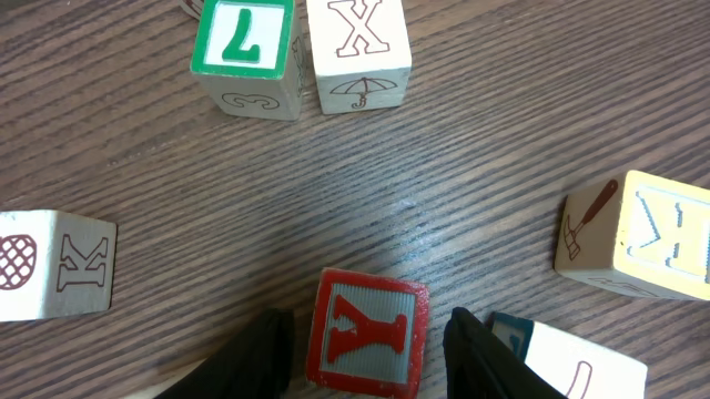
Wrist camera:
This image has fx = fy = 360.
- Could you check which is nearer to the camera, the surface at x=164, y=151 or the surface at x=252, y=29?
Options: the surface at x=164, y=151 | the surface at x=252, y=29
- the surface at x=252, y=29
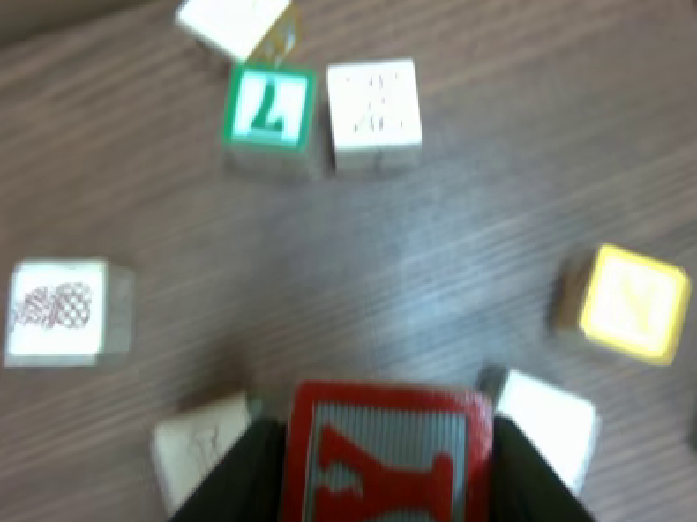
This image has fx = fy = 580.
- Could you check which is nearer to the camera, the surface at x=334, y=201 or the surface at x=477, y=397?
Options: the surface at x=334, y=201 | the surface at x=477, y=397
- the surface at x=477, y=397
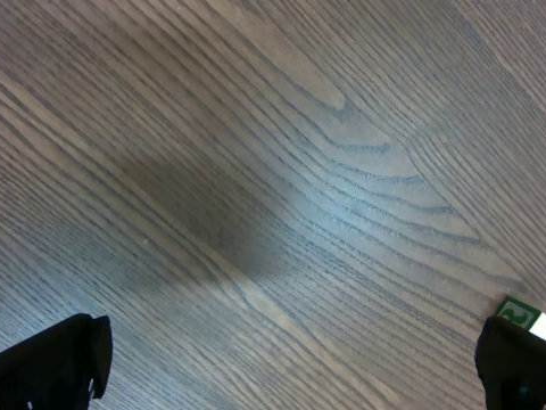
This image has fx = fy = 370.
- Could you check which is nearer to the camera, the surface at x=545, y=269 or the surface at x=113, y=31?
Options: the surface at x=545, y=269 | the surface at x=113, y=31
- the surface at x=113, y=31
